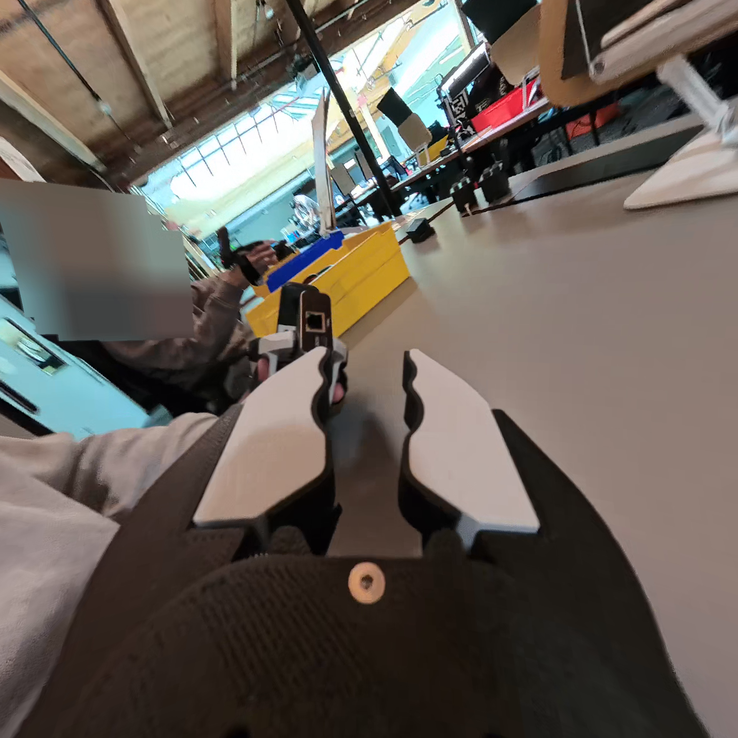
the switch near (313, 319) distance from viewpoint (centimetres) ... 21.1
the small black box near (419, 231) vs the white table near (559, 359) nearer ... white table
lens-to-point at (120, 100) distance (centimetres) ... 411.1
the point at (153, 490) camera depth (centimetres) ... 6.8
